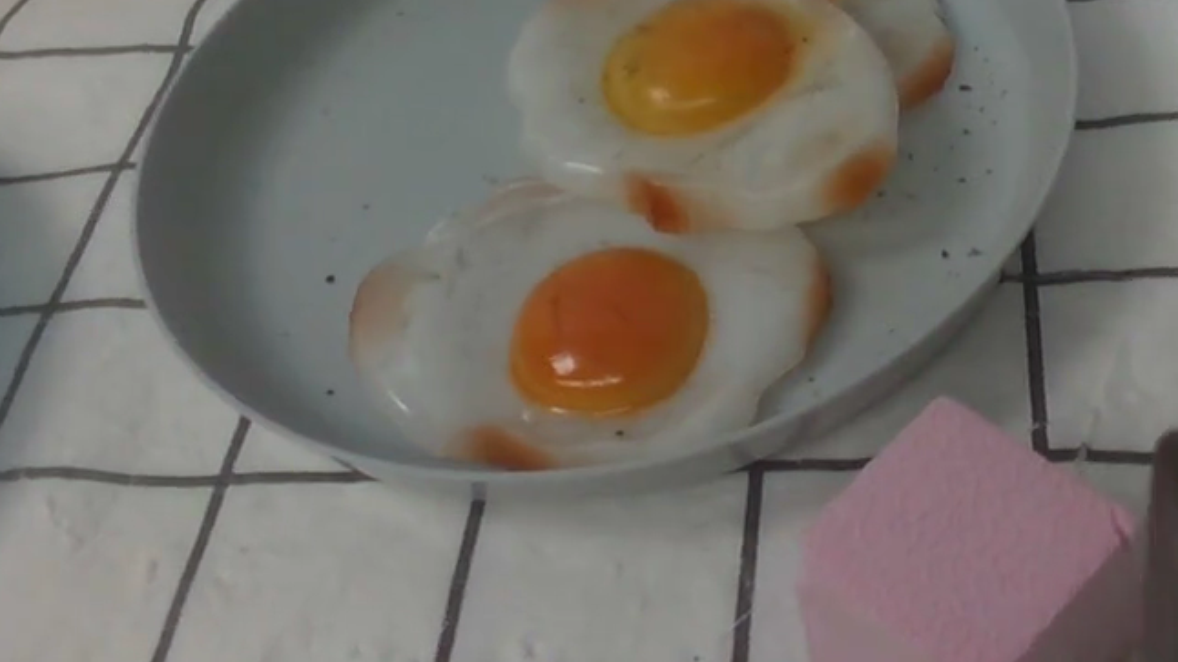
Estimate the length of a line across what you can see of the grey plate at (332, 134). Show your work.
Physical size ≈ 18.3 cm
Edges: (139, 255), (1074, 68)
Size in the image = sqrt((1074 - 139)^2 + (255 - 68)^2) = 954 px
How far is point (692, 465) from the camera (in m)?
0.270
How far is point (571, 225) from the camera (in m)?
0.319
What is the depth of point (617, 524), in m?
0.276
